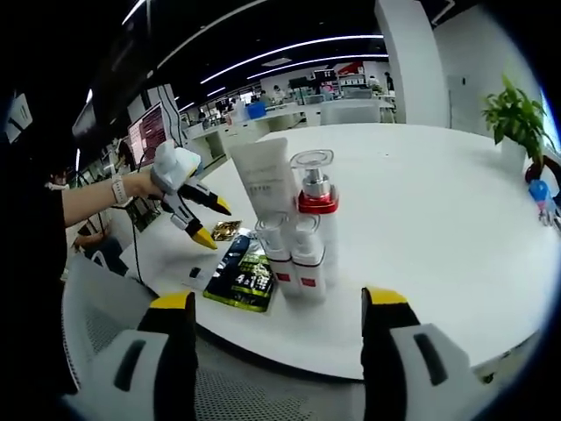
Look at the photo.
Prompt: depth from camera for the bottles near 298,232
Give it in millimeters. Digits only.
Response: 150

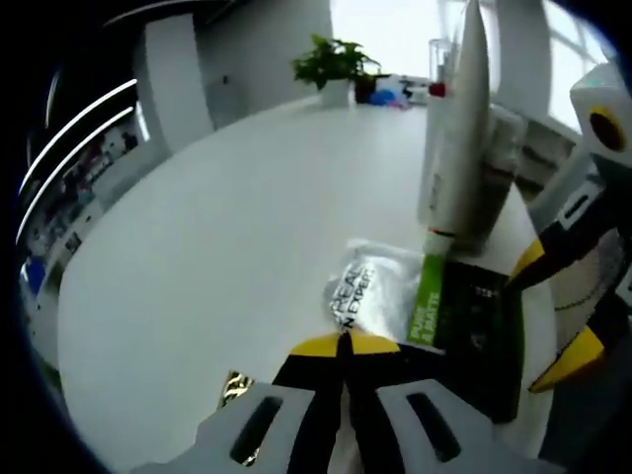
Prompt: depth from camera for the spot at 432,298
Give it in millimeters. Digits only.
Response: 130

